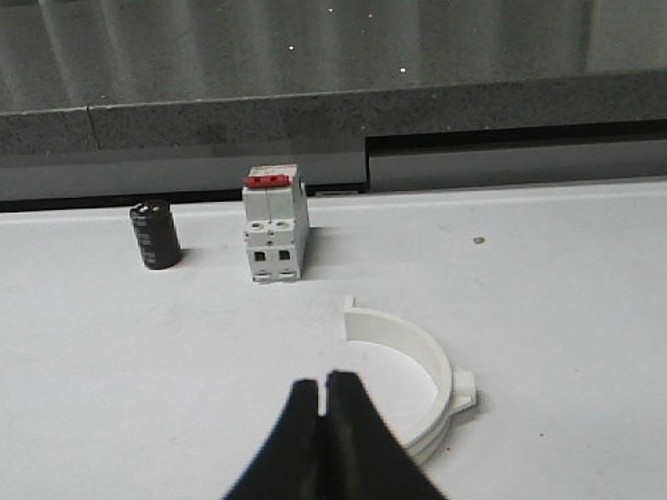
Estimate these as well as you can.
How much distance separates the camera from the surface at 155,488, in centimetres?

around 32.2 centimetres

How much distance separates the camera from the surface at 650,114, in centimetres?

around 51.3 centimetres

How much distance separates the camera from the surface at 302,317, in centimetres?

around 43.4 centimetres

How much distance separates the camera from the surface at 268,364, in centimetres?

around 39.5 centimetres

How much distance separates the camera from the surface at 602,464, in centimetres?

around 31.1 centimetres

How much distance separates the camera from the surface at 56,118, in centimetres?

around 55.7 centimetres

